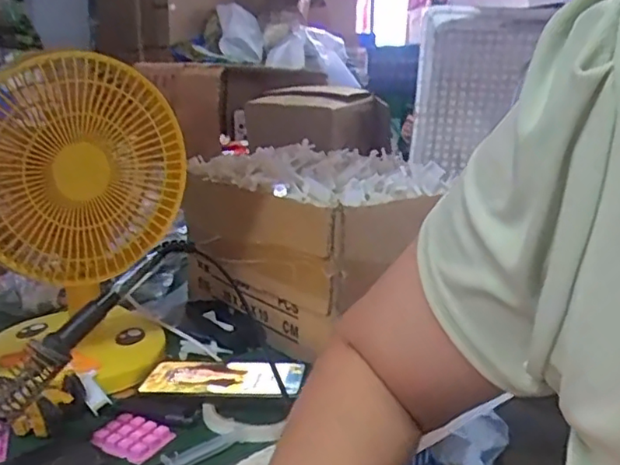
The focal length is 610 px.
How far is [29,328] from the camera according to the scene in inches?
27.30

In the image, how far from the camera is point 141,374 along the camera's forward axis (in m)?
0.63

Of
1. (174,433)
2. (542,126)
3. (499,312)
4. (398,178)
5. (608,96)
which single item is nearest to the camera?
(608,96)

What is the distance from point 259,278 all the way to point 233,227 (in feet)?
0.37

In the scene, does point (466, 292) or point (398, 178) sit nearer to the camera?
point (466, 292)

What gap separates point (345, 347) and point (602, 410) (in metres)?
0.20

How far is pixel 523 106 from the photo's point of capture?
26.0cm

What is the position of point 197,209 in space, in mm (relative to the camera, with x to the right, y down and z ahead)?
(-138, -28, 747)

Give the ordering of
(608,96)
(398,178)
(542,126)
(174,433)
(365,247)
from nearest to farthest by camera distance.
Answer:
(608,96) < (542,126) < (174,433) < (365,247) < (398,178)

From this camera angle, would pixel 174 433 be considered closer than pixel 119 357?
Yes

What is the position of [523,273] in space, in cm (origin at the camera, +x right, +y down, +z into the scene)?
(8.9, 1.7, 26.2)

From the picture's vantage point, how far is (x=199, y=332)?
2.312 feet

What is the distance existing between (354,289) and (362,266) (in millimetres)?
25

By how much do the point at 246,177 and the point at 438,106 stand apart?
2.379ft

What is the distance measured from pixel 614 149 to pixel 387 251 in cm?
40.8

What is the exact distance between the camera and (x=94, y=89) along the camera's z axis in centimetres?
56.4

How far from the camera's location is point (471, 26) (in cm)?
129.6

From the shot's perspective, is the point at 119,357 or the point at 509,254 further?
the point at 119,357

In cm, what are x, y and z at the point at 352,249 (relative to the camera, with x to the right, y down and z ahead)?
(4.1, 1.7, 61.1)

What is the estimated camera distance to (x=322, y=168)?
0.75 m

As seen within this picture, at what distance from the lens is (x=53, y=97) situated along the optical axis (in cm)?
56.1

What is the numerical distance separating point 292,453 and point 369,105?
48.90 inches

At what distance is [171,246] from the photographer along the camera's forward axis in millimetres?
484
